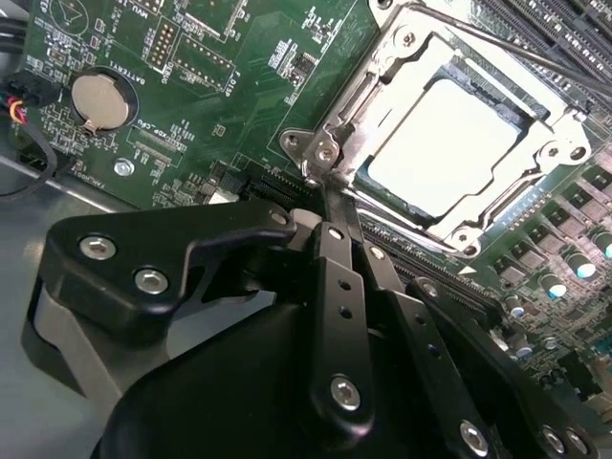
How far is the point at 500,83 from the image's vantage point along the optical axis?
0.13 metres

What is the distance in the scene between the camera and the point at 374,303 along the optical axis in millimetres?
103

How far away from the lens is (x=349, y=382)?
0.214 feet

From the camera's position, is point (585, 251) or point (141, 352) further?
point (585, 251)

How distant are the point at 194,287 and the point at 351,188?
0.269 feet

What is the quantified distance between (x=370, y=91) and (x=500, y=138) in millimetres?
51

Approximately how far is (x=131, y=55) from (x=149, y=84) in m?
0.01

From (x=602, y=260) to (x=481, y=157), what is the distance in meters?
0.09

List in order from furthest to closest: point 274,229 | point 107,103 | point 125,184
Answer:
point 125,184, point 107,103, point 274,229

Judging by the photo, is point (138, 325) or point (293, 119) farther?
point (293, 119)

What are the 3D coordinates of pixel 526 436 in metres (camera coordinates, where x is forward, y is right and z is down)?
(0.076, 0.045, 0.043)

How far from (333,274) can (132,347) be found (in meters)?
0.05

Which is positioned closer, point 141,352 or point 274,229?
point 141,352

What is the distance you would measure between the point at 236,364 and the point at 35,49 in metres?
0.14

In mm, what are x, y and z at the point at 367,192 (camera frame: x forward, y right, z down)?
(157, 26, -14)

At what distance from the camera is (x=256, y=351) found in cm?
7.2

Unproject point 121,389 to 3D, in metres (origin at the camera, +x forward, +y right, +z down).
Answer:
(0.061, -0.030, 0.026)

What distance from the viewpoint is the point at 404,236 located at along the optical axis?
0.17m

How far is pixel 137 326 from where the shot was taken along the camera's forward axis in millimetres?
66

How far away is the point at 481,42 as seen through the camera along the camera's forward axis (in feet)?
0.41

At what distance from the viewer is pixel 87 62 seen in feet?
0.44

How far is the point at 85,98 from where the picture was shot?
135 mm

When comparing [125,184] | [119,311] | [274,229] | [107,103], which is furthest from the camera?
[125,184]
